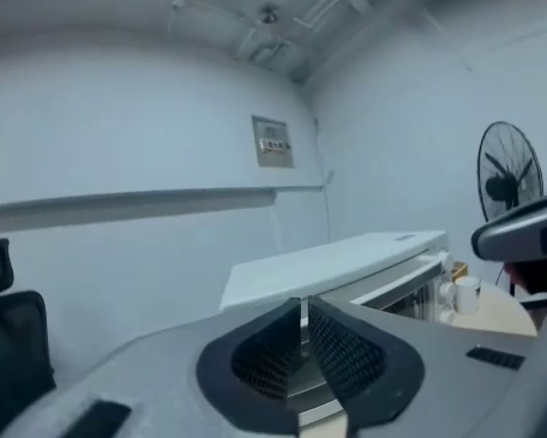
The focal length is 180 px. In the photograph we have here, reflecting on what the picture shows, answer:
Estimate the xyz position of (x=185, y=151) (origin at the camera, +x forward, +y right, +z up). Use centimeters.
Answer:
(129.8, -69.2, 50.8)

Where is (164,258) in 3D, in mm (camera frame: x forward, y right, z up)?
(1241, -796, -293)

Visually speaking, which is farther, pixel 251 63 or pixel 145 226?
pixel 251 63

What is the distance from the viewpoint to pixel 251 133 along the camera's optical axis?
1638 millimetres

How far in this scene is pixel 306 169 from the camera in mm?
1962

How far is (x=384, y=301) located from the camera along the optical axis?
165mm

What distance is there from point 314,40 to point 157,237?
2.57 metres

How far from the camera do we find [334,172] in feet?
6.35

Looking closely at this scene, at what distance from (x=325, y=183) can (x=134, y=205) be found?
187.3 cm

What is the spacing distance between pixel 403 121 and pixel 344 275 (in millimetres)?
1764

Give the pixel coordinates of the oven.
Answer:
[328,261]

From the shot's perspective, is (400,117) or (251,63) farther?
(251,63)

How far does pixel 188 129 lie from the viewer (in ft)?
4.33

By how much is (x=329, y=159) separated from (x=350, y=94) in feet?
2.60

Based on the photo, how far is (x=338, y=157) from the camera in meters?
1.86

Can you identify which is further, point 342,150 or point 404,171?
point 342,150

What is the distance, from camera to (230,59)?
157.5 cm

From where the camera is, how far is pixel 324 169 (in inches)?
80.27
